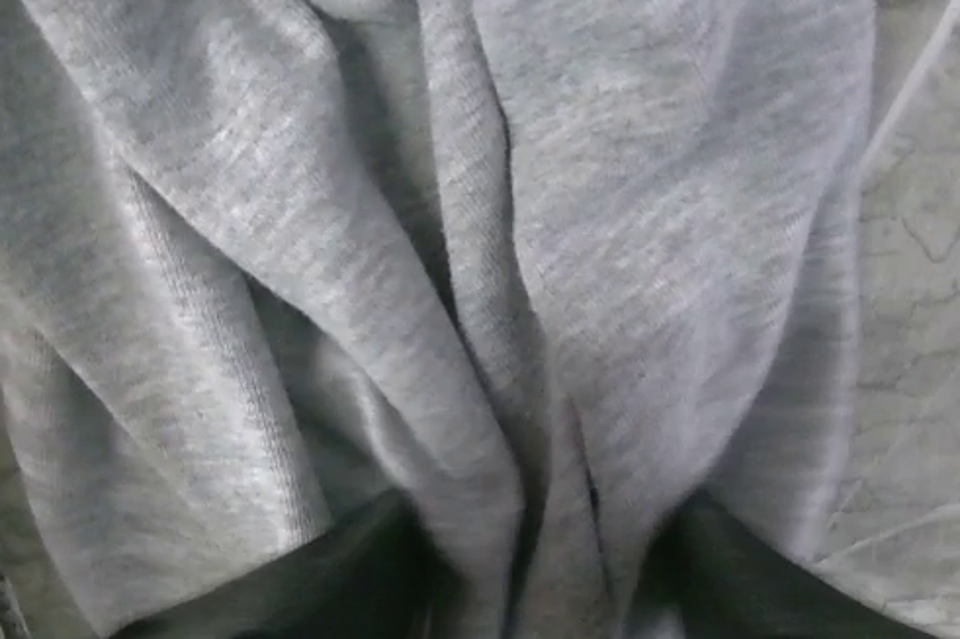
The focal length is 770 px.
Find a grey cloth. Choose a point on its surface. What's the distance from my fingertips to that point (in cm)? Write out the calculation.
Where the fingertips would meet: pixel (546, 496), depth ≈ 14.9 cm
Grey cloth: pixel (470, 223), depth ≈ 11.4 cm
Ahead = object depth − fingertip depth = 11.4 − 14.9 = -3.5 cm
Right of the fingertips ≈ -1.0 cm
Down from the fingertips ≈ -4.5 cm
Straight-line distance = √(ahead² + right² + down²) = √((-3.5)² + (-1.0)² + (-4.5)²) = 5.8 cm
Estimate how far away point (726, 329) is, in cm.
11.8
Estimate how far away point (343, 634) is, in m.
0.10
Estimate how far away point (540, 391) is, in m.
0.12
